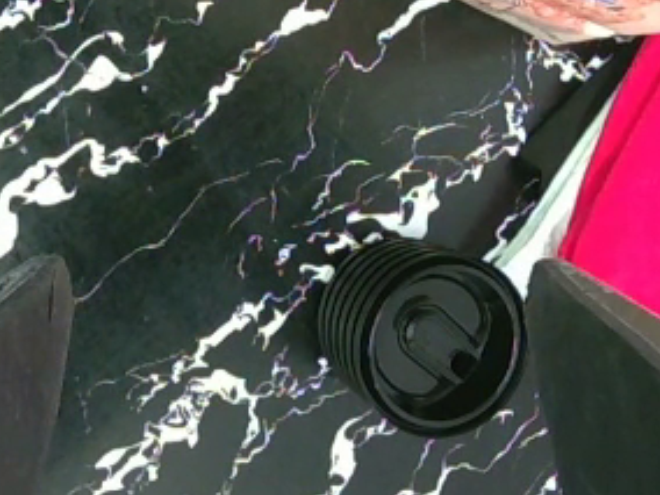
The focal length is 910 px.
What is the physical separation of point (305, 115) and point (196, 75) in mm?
63

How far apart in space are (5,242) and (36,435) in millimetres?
325

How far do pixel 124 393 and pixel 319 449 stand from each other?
0.114m

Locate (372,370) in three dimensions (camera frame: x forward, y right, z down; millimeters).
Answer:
(438, 20, 57)

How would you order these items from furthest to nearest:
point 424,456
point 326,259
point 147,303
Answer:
1. point 424,456
2. point 326,259
3. point 147,303

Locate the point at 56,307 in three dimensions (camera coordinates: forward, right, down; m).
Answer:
(0.142, -0.043, 0.009)

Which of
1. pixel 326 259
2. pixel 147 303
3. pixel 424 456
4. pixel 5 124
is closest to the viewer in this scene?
pixel 5 124

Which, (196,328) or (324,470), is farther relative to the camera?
(324,470)

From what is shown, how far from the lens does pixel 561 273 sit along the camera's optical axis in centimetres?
13.6

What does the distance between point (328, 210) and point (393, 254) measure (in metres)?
0.056

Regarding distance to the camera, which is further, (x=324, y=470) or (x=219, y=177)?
(x=324, y=470)

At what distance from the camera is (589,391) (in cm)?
11.9

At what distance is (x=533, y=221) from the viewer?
1.742 ft

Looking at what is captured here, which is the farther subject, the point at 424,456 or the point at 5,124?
the point at 424,456

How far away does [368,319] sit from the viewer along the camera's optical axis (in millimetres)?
429

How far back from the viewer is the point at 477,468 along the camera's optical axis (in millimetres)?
552

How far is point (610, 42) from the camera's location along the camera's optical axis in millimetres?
552

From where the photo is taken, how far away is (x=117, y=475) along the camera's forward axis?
1.545 feet

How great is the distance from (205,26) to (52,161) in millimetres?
102

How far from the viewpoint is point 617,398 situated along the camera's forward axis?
109mm

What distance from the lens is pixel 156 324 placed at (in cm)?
46.8

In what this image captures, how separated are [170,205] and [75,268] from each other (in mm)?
56

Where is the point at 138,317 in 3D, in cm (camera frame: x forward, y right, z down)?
(46.4, -9.7, 3.5)
